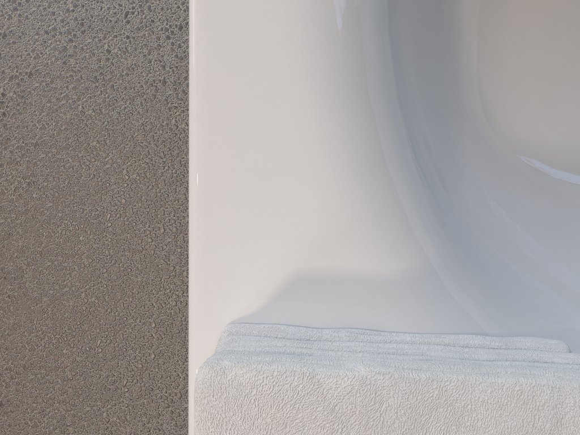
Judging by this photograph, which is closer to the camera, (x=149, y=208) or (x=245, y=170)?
(x=245, y=170)

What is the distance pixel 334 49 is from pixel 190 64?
0.44 ft

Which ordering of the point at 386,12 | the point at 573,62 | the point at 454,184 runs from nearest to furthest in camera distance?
1. the point at 386,12
2. the point at 454,184
3. the point at 573,62

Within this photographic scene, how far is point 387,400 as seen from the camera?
33 centimetres

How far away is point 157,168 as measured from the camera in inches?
37.8

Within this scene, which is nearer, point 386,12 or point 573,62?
point 386,12

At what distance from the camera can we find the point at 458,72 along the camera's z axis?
2.92 feet

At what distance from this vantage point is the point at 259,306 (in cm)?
46

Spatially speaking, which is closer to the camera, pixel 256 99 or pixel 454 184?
pixel 256 99

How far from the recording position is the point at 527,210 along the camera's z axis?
2.76 ft

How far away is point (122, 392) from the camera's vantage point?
0.96m

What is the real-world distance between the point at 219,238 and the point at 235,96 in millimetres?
130

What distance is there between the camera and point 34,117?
0.96m

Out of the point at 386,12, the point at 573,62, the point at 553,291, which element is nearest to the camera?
the point at 386,12

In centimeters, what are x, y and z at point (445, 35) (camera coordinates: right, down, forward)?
(27, -30, 86)

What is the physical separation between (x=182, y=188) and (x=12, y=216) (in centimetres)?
33

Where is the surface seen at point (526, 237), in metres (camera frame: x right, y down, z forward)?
(0.36, 0.04, 0.77)

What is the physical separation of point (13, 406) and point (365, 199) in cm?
86

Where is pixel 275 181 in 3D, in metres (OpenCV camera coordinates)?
(-0.01, -0.03, 0.46)

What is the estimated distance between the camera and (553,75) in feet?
3.07

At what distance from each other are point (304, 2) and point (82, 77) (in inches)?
25.7

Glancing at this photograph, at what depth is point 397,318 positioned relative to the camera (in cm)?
45

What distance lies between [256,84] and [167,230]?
563 mm
